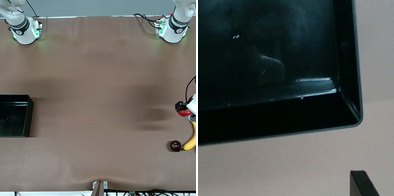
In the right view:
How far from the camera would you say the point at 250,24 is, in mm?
Close to 461 millimeters.
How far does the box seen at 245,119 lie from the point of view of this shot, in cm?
It's roughly 46.8 centimeters from the lens.
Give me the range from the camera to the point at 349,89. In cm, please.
Its depth is about 45.7 centimeters.
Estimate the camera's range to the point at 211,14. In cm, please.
45.2 centimeters or so.
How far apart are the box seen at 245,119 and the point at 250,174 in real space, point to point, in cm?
roughly 13.8 centimeters
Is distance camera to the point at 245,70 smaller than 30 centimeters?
No
